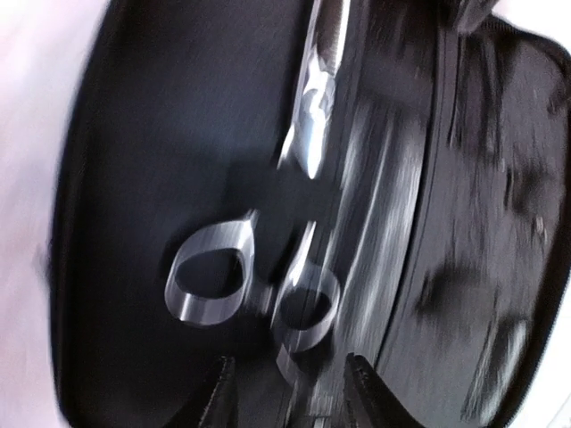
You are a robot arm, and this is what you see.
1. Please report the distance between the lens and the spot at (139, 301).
9.7 cm
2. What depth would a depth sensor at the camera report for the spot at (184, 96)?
9.3 cm
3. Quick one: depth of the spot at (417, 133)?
10.5 cm
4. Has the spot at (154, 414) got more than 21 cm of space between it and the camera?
no
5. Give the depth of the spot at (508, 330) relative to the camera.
11.6 cm
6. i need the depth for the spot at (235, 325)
10.1 cm
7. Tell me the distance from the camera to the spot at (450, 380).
11.4 cm
